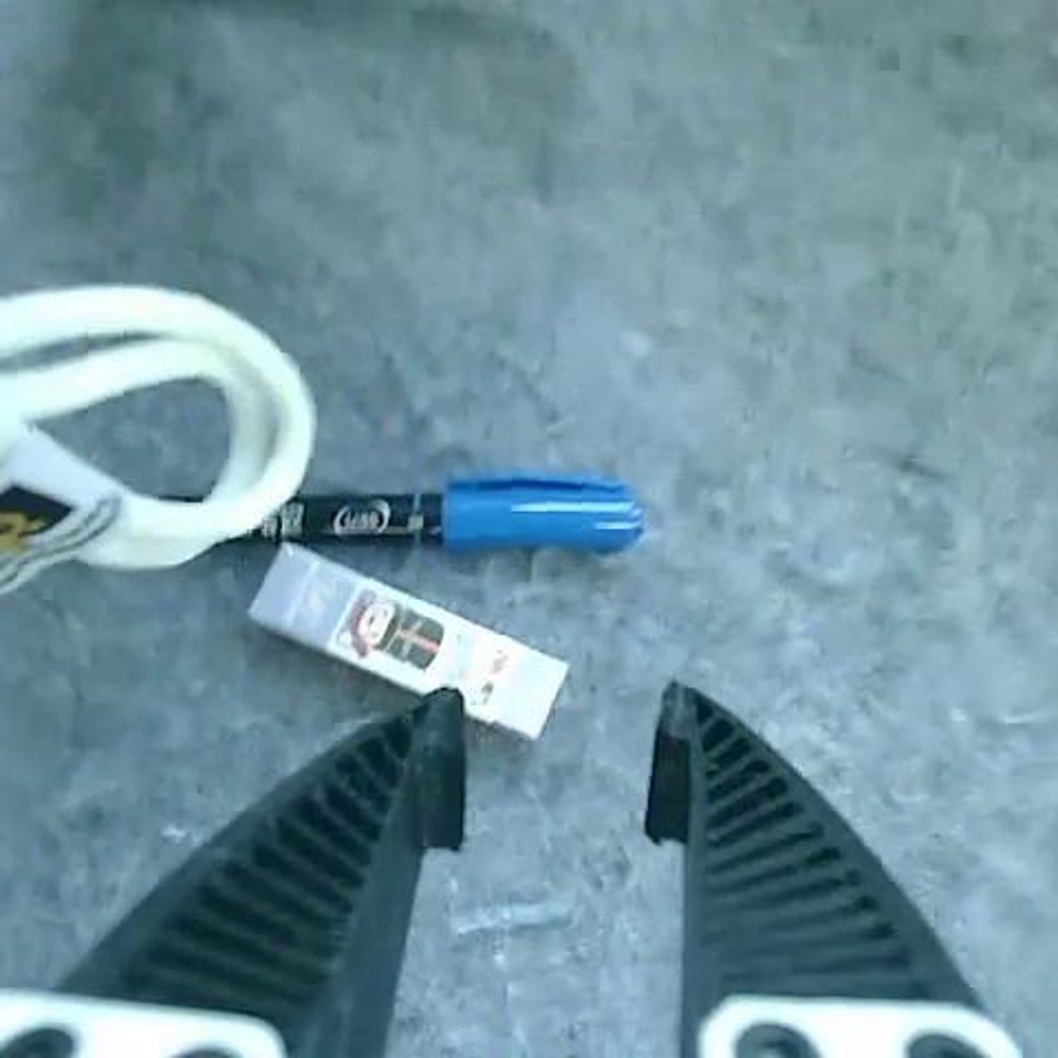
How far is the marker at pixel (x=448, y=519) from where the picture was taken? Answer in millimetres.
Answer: In camera coordinates, the marker at pixel (x=448, y=519) has a depth of 204 mm.
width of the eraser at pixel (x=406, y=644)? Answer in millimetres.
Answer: The width of the eraser at pixel (x=406, y=644) is 16 mm.
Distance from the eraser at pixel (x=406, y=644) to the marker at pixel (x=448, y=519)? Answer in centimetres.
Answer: The distance of the marker at pixel (x=448, y=519) from the eraser at pixel (x=406, y=644) is about 3 cm.
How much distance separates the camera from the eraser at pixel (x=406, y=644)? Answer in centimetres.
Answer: The depth of the eraser at pixel (x=406, y=644) is 19 cm.
